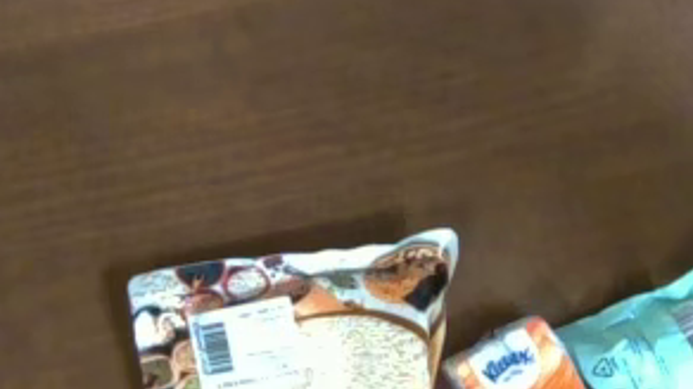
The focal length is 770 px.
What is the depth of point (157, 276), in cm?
35.6
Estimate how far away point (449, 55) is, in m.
0.40
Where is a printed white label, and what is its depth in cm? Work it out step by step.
Pixel: (250, 359)
Opposite edges: (198, 361), (300, 339)
Size in the image = sqrt((300 - 198)**2 + (361 - 339)**2) = 104 px
Physical size ~ 4.8 cm
Depth = focal length * physical size / size in the image = 770 * 4.8 / 104 = 35.5 cm
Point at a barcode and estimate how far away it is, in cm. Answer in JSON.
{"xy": [687, 314], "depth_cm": 36.2}
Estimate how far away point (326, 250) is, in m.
0.38
